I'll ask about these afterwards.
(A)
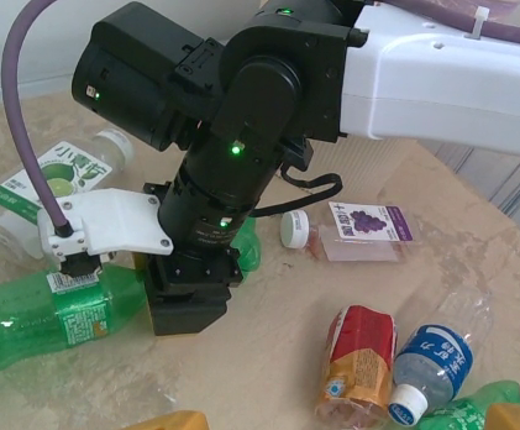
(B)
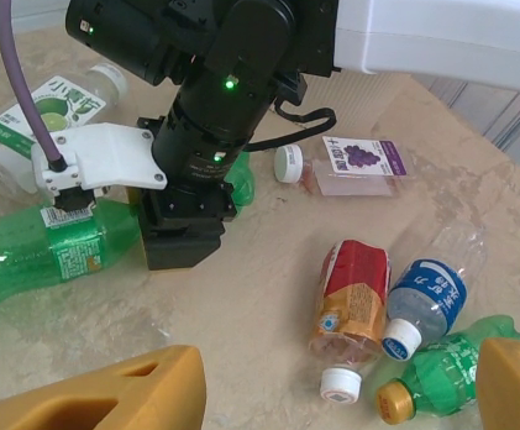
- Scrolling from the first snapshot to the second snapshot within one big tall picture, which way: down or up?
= down
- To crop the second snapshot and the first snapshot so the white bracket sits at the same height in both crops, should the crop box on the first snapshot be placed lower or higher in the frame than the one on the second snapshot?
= lower
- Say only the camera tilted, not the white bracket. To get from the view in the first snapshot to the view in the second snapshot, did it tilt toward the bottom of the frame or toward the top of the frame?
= toward the bottom of the frame
